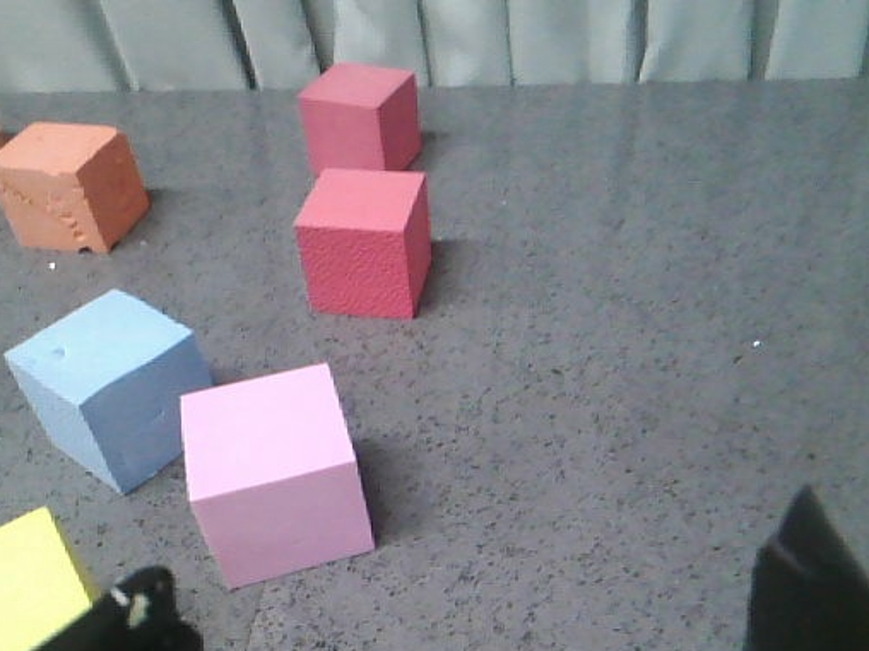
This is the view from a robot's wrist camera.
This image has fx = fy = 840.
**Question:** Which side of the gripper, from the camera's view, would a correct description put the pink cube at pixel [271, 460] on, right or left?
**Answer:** left

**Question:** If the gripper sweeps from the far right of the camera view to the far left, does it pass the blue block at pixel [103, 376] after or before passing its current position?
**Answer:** after

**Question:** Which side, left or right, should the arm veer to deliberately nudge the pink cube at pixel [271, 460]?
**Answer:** left

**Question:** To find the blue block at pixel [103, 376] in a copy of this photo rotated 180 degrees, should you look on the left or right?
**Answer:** right

